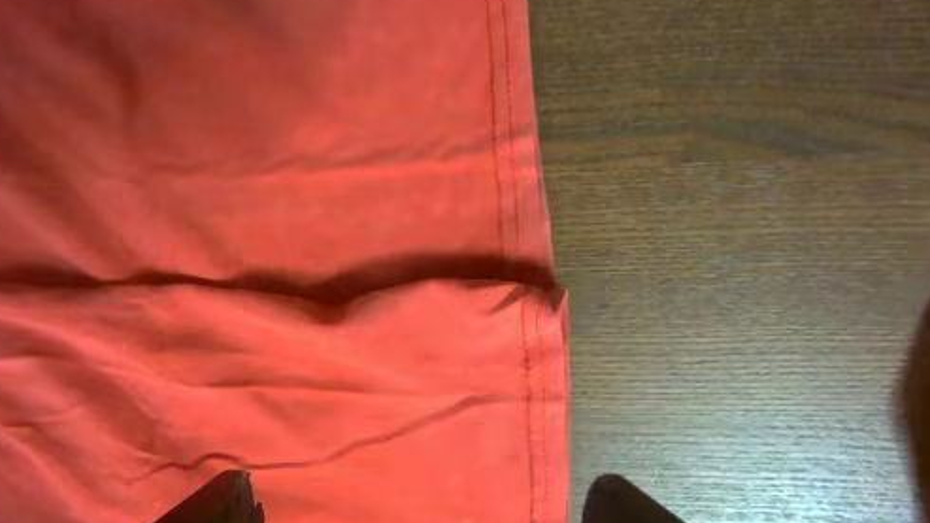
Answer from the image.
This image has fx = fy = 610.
The lateral move that lines the hand up with the orange-red fabric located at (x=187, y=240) is 97 mm to the left.
Along the camera's viewing axis, the orange-red fabric is 254 mm out.
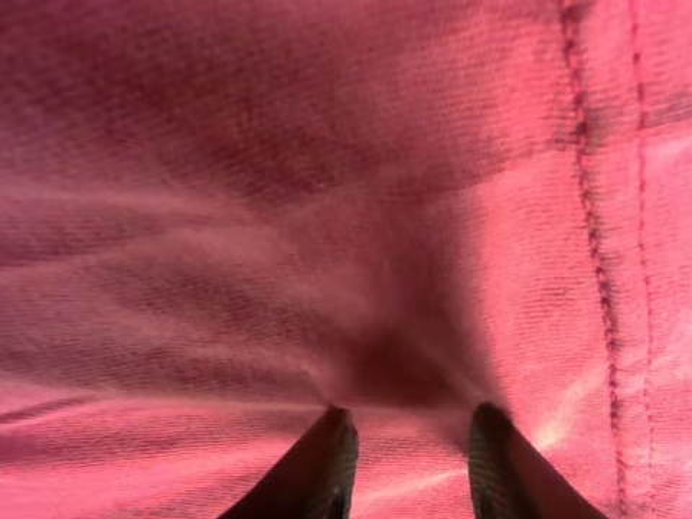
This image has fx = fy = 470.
The lateral move that lines the hand up with the orange-red fabric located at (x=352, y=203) is 8 mm to the left.
Along the camera's viewing axis, the orange-red fabric is 64 mm out.
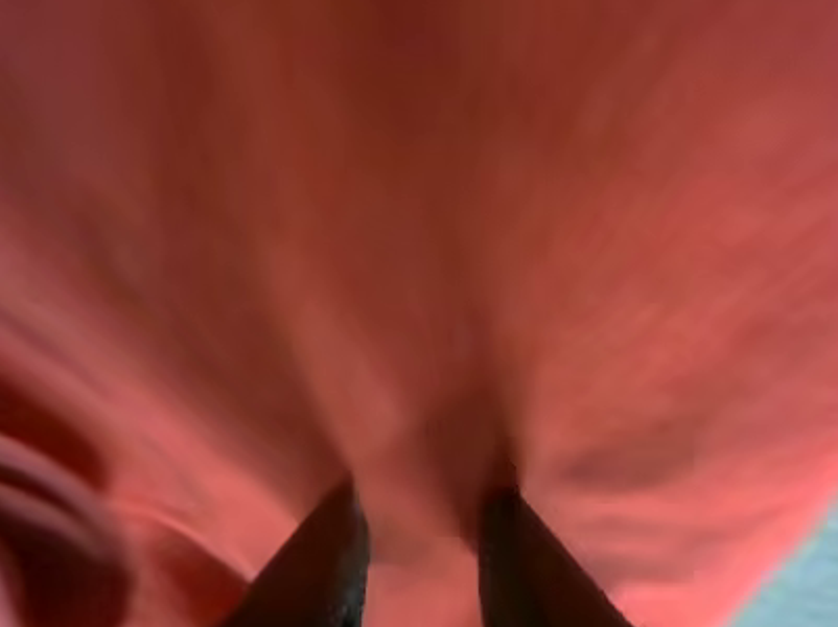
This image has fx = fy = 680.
The lateral move that lines the hand up with the orange-red fabric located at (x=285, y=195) is 21 mm to the left.
Along the camera's viewing axis, the orange-red fabric is 103 mm out.
